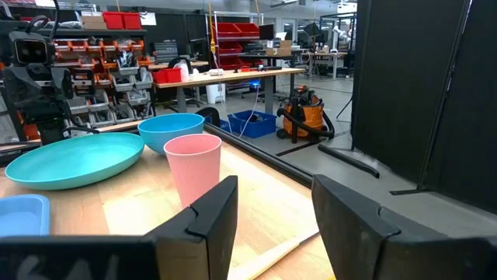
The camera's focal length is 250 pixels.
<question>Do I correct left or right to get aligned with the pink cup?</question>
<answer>Horizontally, the pink cup is offset from the gripper to the left.</answer>
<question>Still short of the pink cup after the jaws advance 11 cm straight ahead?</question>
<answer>yes</answer>
